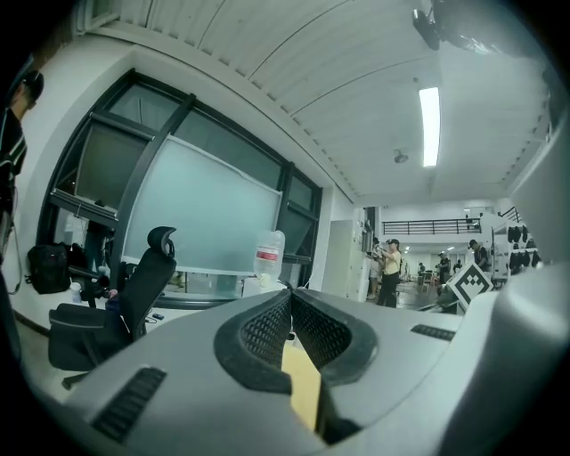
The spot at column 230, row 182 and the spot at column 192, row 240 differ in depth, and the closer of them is the spot at column 192, row 240.
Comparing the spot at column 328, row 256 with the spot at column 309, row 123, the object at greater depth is the spot at column 328, row 256.
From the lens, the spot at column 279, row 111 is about 1.41 m away.
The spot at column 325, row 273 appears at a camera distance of 2.15 m.
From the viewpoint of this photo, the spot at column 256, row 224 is 1.71 m away.
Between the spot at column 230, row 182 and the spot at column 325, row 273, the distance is 1.97 m.
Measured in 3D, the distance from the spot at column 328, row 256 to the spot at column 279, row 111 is 2.28 m.
